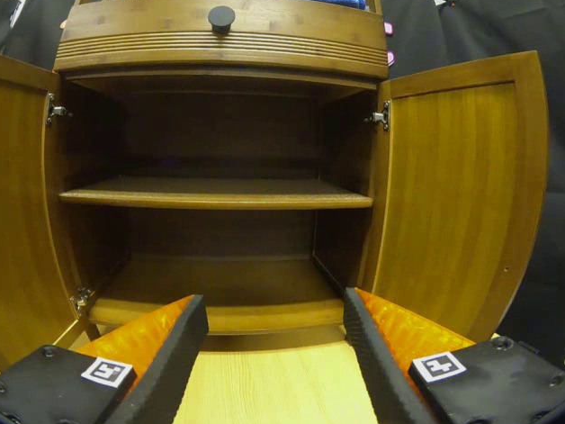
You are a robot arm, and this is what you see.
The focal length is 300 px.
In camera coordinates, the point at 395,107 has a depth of 17 in.
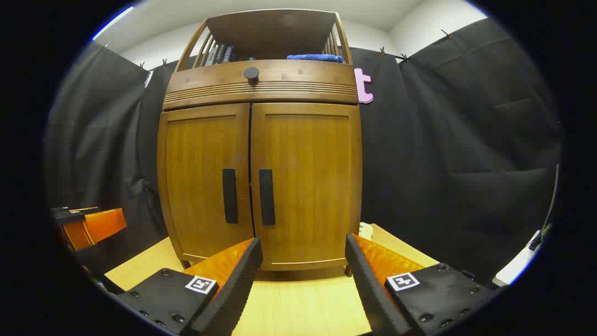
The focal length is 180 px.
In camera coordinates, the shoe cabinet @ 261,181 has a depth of 16 in.
